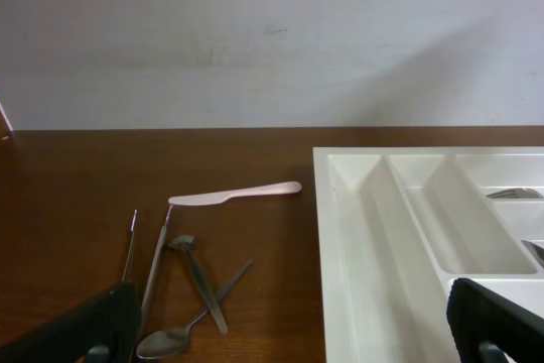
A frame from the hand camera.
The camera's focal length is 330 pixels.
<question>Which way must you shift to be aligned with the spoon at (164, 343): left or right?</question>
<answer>Left</answer>
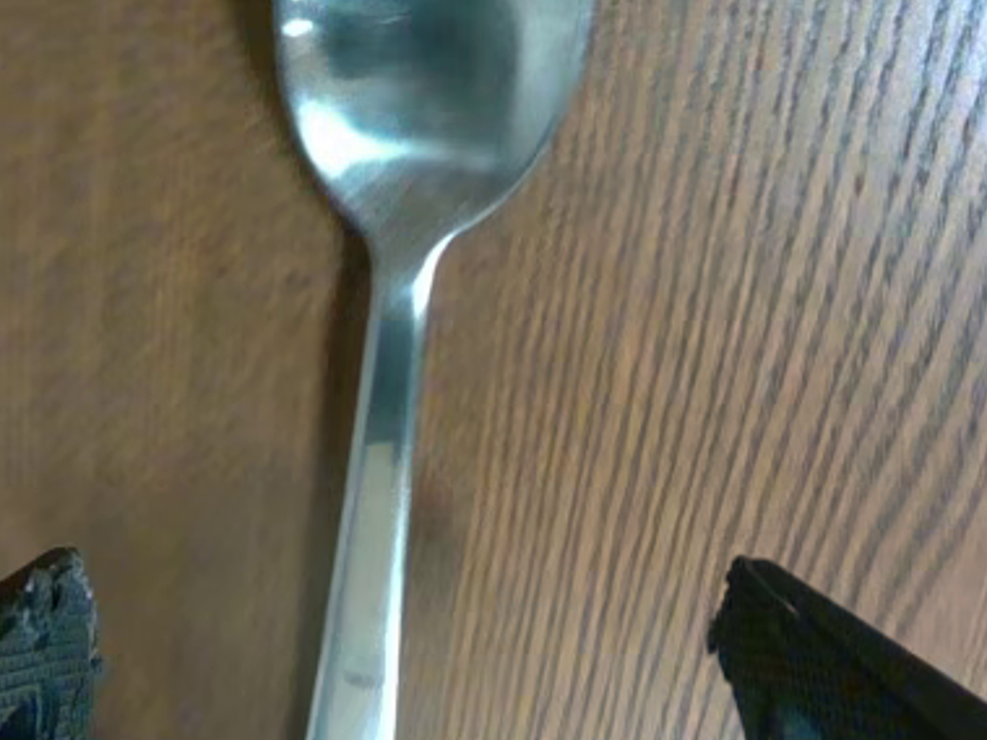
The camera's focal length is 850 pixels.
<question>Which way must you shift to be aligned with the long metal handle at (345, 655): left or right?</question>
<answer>Left</answer>
